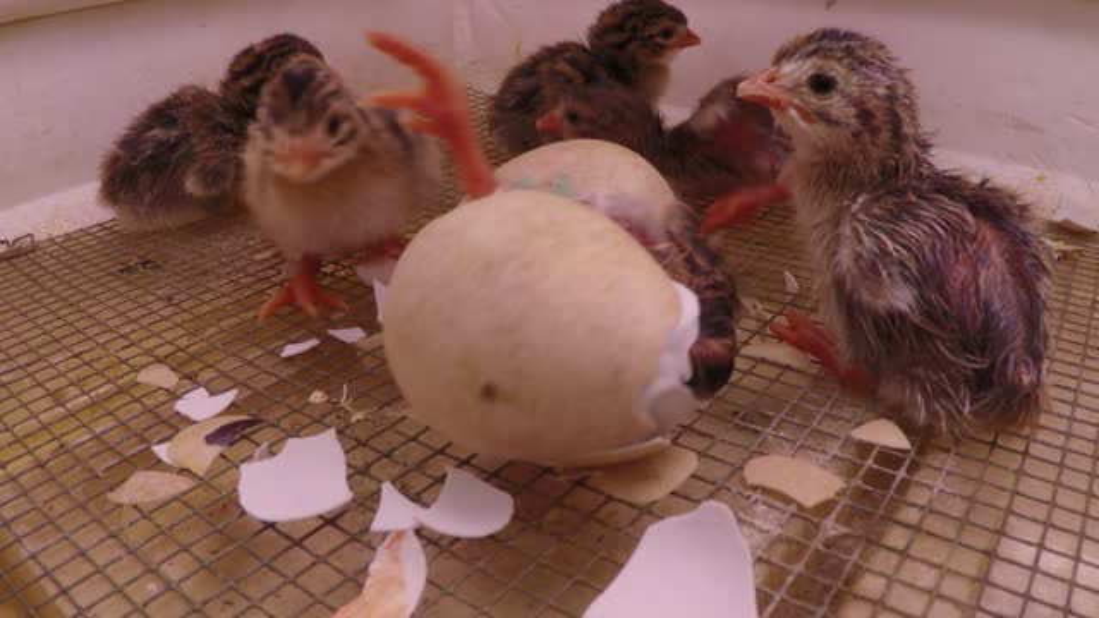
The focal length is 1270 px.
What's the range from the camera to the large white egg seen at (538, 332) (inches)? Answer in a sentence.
The estimated depth of the large white egg seen at (538, 332) from the camera is 6.9in.
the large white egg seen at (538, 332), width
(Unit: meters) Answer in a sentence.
Edge to edge, the large white egg seen at (538, 332) spans 0.037m.
